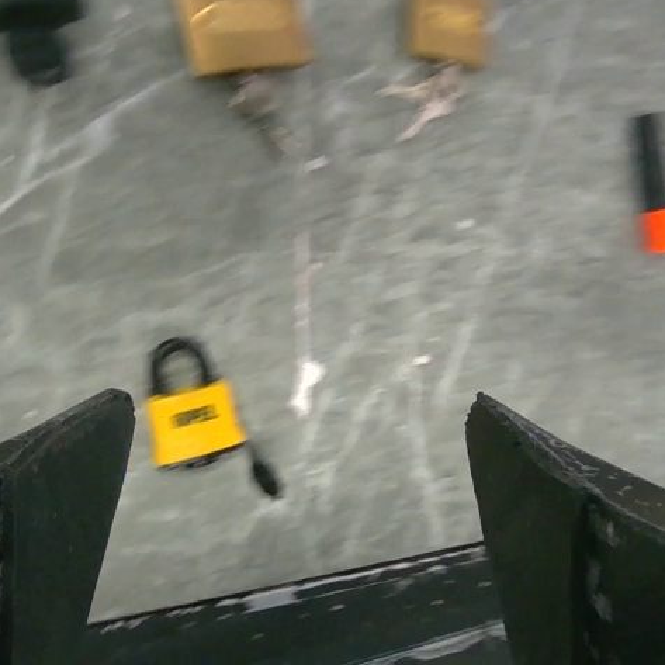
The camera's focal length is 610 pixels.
[request] If the gripper's shell got scuffed by the black shackle, which side, right or left in the camera's view, would the scuff most likely be on?
[reply] Left.
[request] Suppose the yellow padlock @ 198,433 and a cup placed at the exact middle of the image trade positions. Which way does the cup travel, left or right?
[reply] Left.
[request] If the image were cropped to keep only x < width / 2, would the black shackle be cut out?
[reply] No.
[request] Which image half, right or left, should the arm drop a lid in so it shares a side with the yellow padlock @ 198,433?
[reply] Left.
